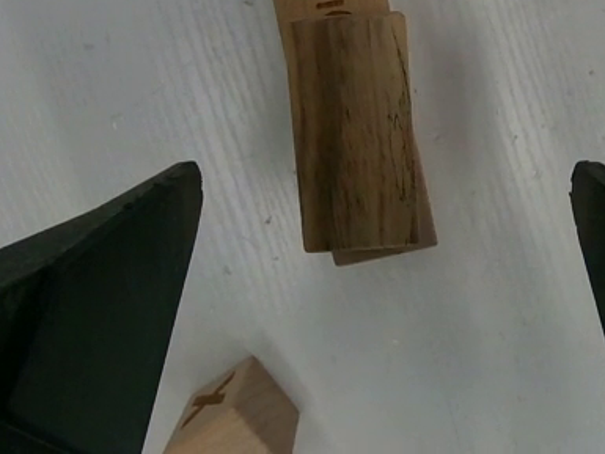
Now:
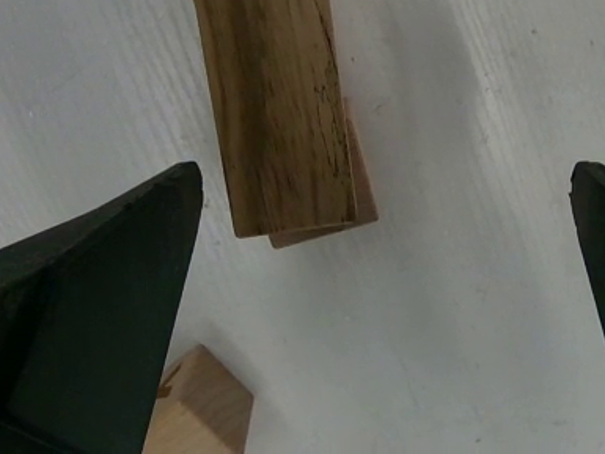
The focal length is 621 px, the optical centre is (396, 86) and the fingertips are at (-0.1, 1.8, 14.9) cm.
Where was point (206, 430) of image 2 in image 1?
[256, 439]
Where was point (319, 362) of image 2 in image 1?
[365, 382]
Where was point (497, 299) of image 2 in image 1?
[542, 332]
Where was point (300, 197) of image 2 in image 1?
[368, 217]
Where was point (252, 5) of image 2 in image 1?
[335, 36]
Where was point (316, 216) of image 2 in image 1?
[382, 236]
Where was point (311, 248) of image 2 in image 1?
[365, 270]
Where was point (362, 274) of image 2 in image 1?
[411, 298]
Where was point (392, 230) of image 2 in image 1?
[442, 256]
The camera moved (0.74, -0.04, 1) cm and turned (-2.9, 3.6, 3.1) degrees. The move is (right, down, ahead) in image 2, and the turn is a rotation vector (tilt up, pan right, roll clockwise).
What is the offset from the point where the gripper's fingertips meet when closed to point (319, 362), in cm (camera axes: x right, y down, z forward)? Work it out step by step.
Match in image 1: (365, 382)
Lens distortion: small
Without the rotation = (365, 382) rotated by (2.9, -3.6, -3.1) degrees = (342, 348)
Shift in x = 342 − 319 = 23 px
Pixels from centre = 342 − 396 = -54 px
Depth = (focal length × move right − pixels from centre × move ahead) / shift = (621 × 0.74 − (-54) × 1) / 23 = (459.54 − (-54)) / 23 = 513.54 / 23 = 22.3 cm
Right of the camera = (x − centre x) × depth / focal length = (319 − 396) × 22.3 / 621 = -2.8 cm
Down from the camera = (y − centre y) × depth / focal length = (362 − 86) × 22.3 / 621 = 9.9 cm
From the fingertips = (right, down, depth) − fingertips = (-2.8, 9.9, 22.3) − (-0.1, 1.8, 14.9) = (-2.7, 8.1, 7.4) cm
Would closing now pinch that exact spot? no
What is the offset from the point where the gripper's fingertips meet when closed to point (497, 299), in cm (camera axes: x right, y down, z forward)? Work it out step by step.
Match in image 1: (542, 332)
Lens distortion: small, but there's too little parallax to triangulate reliably
Depth by eye ≈ 22.3 cm
Right of the camera = (x − centre x) × depth / focal length = (497 − 396) × 22.3 / 621 = 3.6 cm
Down from the camera = (y − centre y) × depth / focal length = (299 − 86) × 22.3 / 621 = 7.6 cm
From the fingertips = (right, down, depth) − fingertips = (3.6, 7.6, 22.3) − (-0.1, 1.8, 14.9) = (3.7, 5.8, 7.4) cm
Would closing now pinch that exact spot? no
